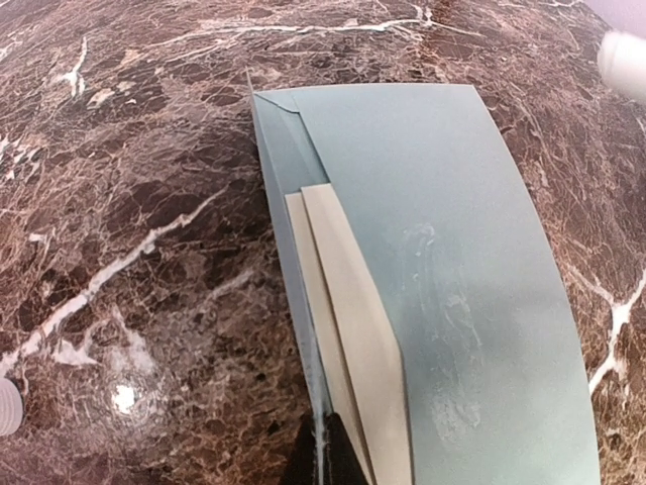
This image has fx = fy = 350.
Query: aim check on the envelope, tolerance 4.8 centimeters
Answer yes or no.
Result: No.
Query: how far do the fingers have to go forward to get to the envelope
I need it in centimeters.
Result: 7.9 centimeters.
